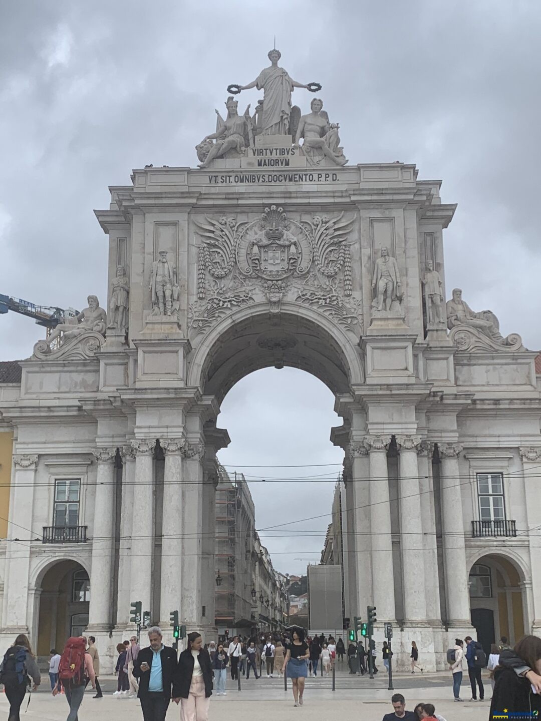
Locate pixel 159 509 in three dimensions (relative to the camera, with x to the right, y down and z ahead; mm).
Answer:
(-4624, 6183, 39844)

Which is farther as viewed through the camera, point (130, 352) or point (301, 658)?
point (130, 352)

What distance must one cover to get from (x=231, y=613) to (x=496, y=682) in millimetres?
72021

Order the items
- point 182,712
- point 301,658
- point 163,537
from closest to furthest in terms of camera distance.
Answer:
point 182,712, point 301,658, point 163,537

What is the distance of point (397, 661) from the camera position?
36375 millimetres

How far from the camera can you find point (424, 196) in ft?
142

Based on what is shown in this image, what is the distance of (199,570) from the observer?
3984cm

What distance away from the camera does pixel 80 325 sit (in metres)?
43.8

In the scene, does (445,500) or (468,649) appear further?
(445,500)

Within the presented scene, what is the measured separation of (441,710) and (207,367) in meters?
23.3

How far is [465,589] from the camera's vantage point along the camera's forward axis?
3891 centimetres

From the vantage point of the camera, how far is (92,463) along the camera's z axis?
41.8 meters

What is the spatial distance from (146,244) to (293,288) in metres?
6.77

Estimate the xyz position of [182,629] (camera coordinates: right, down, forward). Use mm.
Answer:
(-3398, 10327, 36906)

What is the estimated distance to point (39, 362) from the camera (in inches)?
1677

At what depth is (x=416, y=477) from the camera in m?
38.7

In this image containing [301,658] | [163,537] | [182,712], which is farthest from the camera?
[163,537]

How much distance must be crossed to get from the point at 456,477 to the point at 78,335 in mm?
17670

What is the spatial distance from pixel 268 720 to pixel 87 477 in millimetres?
24046

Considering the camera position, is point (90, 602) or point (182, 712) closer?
point (182, 712)

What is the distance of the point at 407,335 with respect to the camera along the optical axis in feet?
132

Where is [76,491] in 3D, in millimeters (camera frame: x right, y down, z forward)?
(-8410, 5690, 41719)

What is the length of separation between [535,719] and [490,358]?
35661mm
